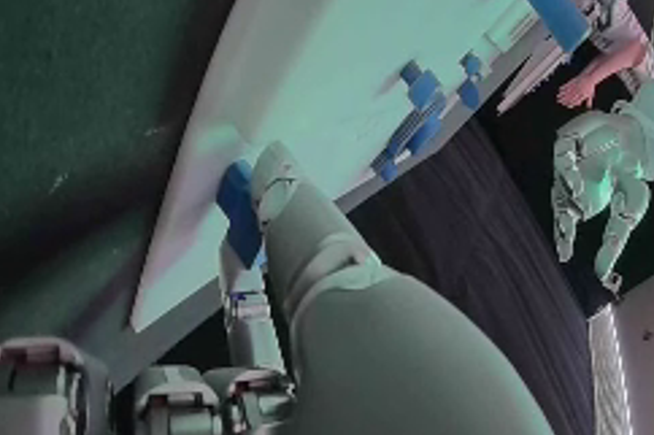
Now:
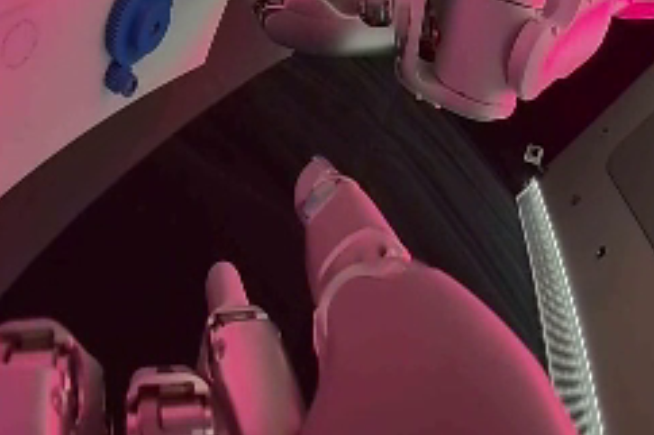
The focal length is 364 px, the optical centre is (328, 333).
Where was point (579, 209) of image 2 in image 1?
[650, 346]
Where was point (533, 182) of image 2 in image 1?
[608, 308]
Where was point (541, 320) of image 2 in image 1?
out of view
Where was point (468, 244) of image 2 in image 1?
[543, 358]
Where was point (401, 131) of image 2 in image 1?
[497, 233]
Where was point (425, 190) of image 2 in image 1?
[512, 296]
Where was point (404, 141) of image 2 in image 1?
[498, 244]
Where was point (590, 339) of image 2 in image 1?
out of view
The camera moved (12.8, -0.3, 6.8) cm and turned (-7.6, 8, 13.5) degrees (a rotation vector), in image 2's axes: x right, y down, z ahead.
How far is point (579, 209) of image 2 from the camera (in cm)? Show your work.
Match in image 1: (650, 346)
Lens distortion: too large to triangulate
Depth by eye ~ 200.2 cm
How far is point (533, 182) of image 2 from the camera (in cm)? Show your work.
Match in image 1: (608, 308)
Lens distortion: too large to triangulate
Depth by eye ~ 244.1 cm
